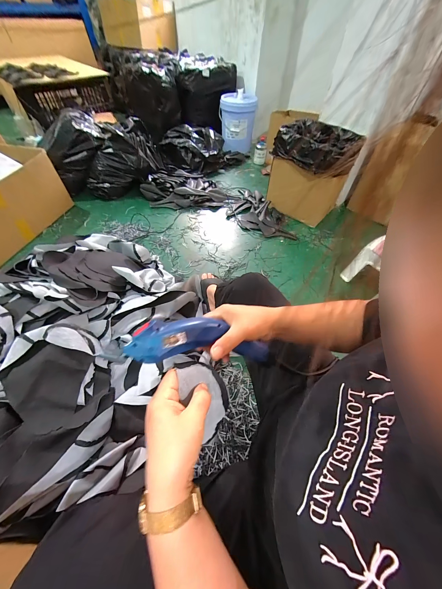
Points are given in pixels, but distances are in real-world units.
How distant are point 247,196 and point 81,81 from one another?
4.860ft

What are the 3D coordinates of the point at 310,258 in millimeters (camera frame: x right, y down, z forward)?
(461, -186, 1144)

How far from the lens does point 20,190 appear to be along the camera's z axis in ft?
3.732

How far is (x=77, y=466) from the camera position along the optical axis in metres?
0.555

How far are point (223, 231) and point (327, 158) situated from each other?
602 mm

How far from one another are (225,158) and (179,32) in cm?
72.5

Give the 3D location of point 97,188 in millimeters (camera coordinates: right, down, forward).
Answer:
(-766, -656, 1364)

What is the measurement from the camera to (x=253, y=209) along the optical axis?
1365mm

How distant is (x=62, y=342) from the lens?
23.58 inches

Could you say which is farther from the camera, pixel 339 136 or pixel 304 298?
pixel 339 136

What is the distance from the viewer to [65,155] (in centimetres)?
124.8

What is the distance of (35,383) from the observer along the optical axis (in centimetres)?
58.7

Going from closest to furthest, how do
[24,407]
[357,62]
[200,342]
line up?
[200,342] → [24,407] → [357,62]

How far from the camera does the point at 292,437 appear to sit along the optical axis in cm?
24.8

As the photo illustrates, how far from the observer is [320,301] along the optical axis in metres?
1.025

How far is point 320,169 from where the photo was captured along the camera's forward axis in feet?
3.538

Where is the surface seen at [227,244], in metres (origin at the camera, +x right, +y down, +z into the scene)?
(0.036, -0.275, 1.205)

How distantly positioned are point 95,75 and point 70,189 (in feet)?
3.984

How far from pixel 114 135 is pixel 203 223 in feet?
2.243

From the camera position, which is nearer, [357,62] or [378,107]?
[357,62]

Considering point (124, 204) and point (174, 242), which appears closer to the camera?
point (174, 242)

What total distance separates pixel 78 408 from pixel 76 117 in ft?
5.079

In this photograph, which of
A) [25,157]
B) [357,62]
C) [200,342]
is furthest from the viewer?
[25,157]
